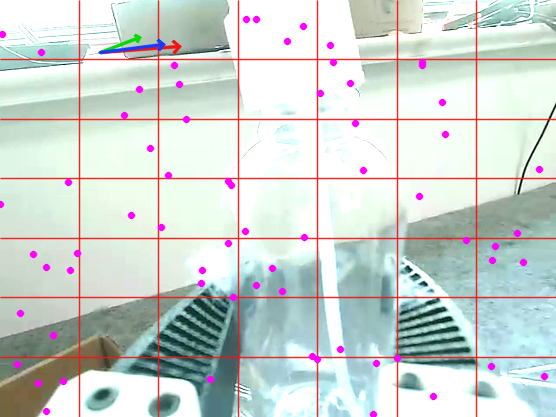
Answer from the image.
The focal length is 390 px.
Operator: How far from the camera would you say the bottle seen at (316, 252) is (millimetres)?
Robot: Around 86 mm.
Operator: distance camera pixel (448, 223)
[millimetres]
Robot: Around 570 mm.
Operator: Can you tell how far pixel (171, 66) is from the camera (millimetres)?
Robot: Around 393 mm.
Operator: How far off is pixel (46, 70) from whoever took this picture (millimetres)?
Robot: Roughly 359 mm from the viewpoint.
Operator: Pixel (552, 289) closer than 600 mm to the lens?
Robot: yes
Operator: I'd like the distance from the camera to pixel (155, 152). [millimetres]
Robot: Somewhere near 440 mm.
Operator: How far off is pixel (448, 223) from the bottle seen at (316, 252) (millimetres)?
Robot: Roughly 539 mm.
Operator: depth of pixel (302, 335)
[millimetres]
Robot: It's 94 mm away.
